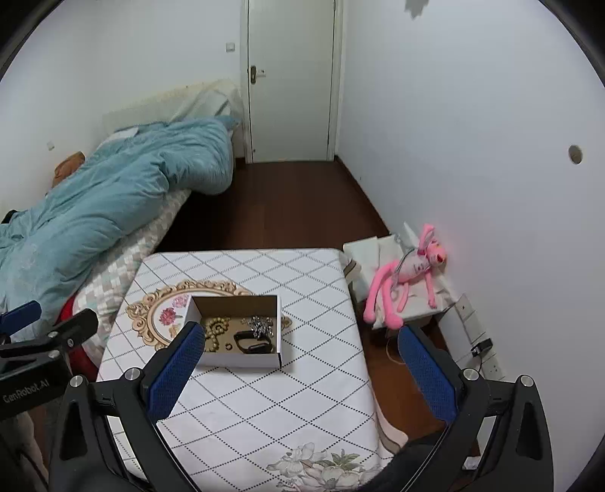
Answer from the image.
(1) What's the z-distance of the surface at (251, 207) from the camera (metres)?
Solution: Close to 1.628 metres.
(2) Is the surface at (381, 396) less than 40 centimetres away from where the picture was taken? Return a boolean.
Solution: False
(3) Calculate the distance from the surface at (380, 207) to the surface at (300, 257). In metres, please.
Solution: Around 0.991 metres, point to point.
